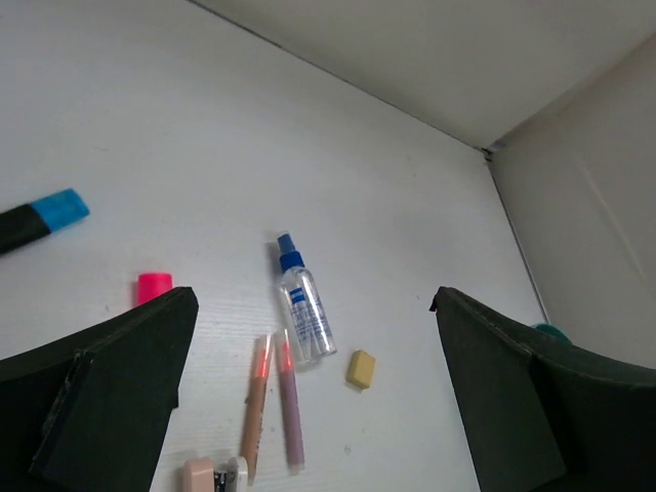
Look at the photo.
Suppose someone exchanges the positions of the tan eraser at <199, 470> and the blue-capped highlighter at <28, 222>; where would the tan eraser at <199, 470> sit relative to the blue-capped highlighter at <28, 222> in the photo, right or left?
left
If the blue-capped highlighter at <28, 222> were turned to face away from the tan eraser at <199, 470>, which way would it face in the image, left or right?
left
